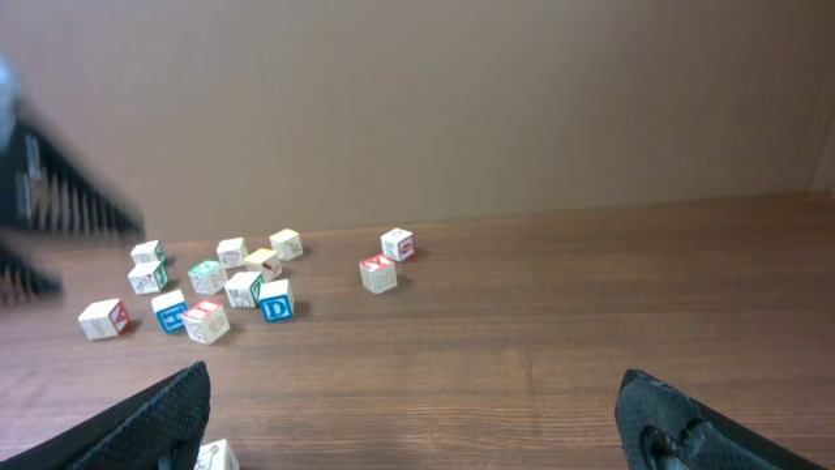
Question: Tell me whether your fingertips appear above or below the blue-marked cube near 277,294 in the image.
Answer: below

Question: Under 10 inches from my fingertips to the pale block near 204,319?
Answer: no

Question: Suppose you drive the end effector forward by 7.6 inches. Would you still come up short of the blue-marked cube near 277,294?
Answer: yes

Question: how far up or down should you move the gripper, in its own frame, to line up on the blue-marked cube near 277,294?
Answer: 6.6 inches down

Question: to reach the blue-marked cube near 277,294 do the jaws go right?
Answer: no

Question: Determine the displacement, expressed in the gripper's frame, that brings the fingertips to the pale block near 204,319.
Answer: 8.2 inches left / 7.0 inches down / 10.6 inches forward

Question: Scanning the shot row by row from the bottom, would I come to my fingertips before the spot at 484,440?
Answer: no

